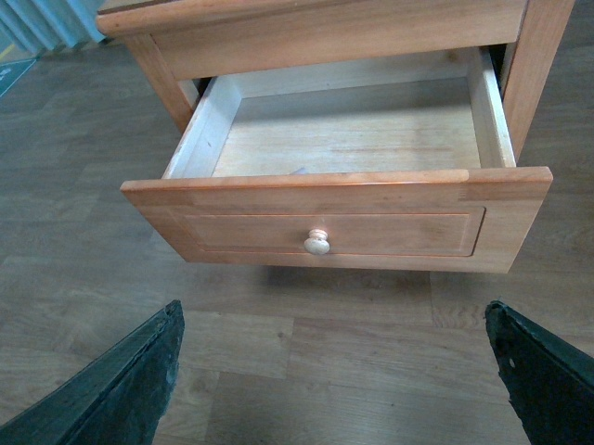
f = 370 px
Input: Depth-wise, which is further back, the spot at (437, 366) or the round knob seen at (318, 243)?
Output: The spot at (437, 366).
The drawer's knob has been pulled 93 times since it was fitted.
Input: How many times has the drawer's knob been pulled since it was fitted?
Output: The knob has been pulled 93 times.
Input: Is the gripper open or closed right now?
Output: The gripper is open, with its two dark fingers spread wide apart.
Input: How far apart, point to point, are the spot at (437, 366) and the round knob seen at (318, 243) (centimetres)?
Output: About 36.9 cm.
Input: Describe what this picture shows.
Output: A pulled-out wooden drawer with a small round knob sits above a grey-brown wood-look floor, with two dark gripper fingers at the lower edges of the view.
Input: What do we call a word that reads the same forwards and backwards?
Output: A palindrome
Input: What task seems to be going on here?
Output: Opening or closing a drawer
